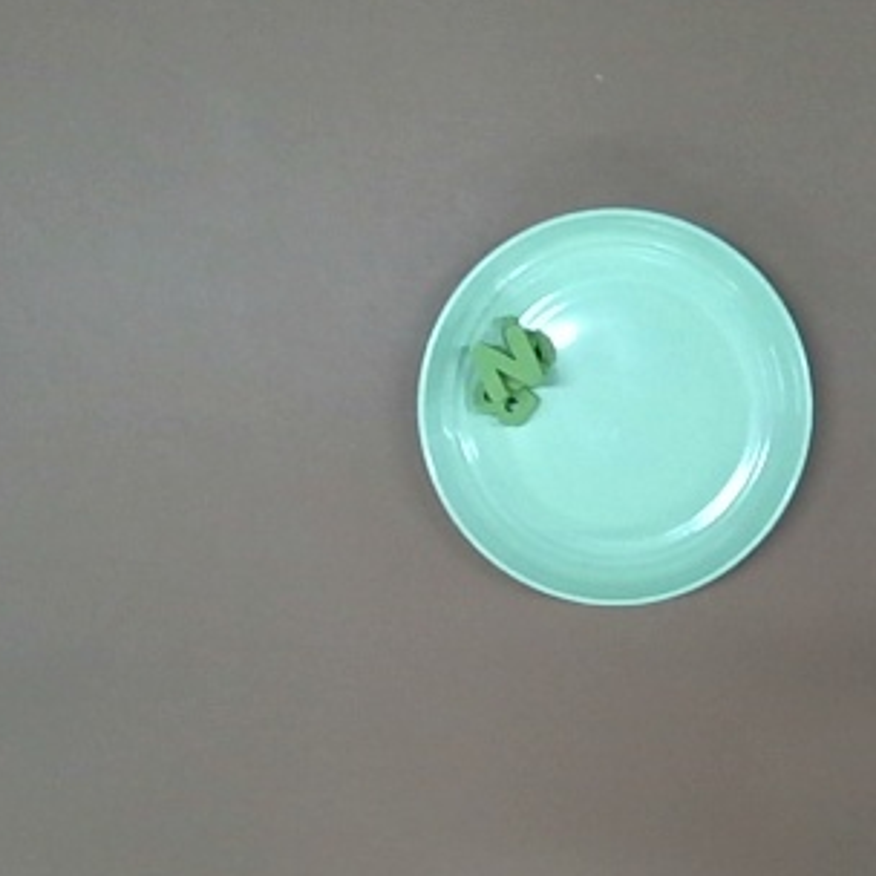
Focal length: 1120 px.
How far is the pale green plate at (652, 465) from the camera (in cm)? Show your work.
Real span ~ 19.8 cm
Opposite edges: (615, 211), (615, 603)
Apparent span = 603 - 211 = 392 px
Depth = focal length * real span / apparent span = 1120 * 19.8 / 392 = 56.6 cm
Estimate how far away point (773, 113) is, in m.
0.56
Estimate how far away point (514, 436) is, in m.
0.59
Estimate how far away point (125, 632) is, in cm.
63.0
